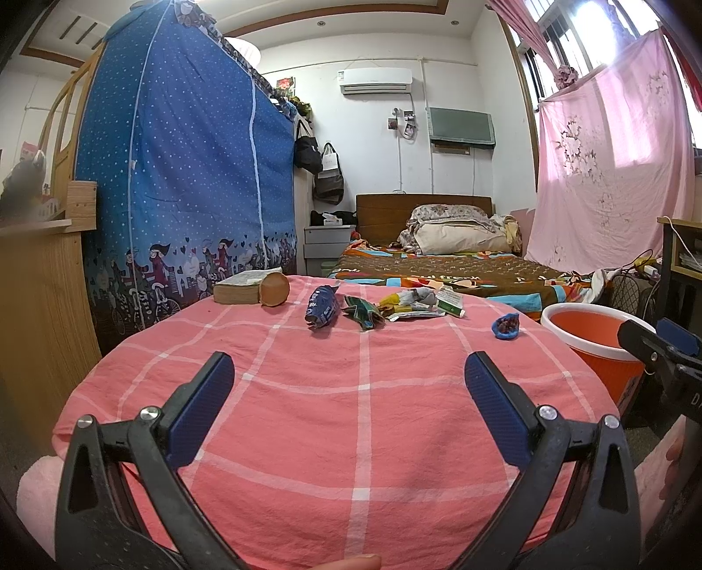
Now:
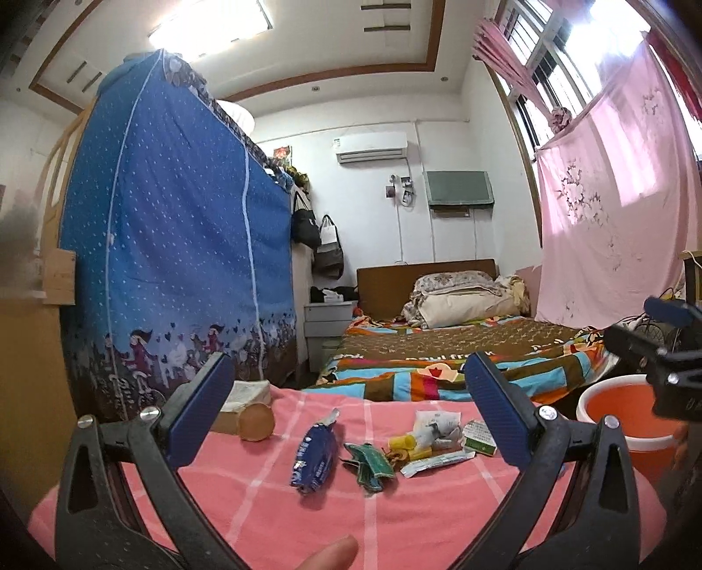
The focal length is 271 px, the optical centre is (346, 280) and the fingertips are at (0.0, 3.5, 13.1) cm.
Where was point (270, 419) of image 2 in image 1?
[286, 286]
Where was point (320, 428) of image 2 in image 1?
[327, 287]
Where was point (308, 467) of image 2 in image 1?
[318, 307]
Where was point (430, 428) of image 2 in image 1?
[411, 291]
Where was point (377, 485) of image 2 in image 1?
[370, 325]
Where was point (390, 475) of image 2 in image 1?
[379, 314]
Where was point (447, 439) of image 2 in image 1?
[425, 304]
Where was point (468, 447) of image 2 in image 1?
[440, 308]
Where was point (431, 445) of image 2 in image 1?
[411, 305]
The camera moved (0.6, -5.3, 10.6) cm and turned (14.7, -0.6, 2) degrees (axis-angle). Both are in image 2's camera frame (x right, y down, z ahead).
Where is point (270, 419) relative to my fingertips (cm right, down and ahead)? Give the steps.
Same point in image 1: (286, 286)
Lens distortion: too large to triangulate
Depth by eye: about 29.4 cm
Right of the camera: about -9.4 cm
Down from the camera: about 17.3 cm
From the fingertips = (right, down, depth) - fingertips = (-9.4, 17.3, 29.4) - (0.0, 3.5, 13.1) = (-9.4, 13.8, 16.3) cm
Would closing now pinch that exact spot? no
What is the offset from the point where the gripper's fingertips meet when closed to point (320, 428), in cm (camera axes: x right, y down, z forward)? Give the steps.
Same point in image 1: (327, 287)
Lens distortion: too large to triangulate
Depth by eye: about 26.2 cm
Right of the camera: about -2.7 cm
Down from the camera: about 16.1 cm
From the fingertips = (right, down, depth) - fingertips = (-2.7, 16.1, 26.2) - (0.0, 3.5, 13.1) = (-2.7, 12.6, 13.1) cm
Would closing now pinch that exact spot? no
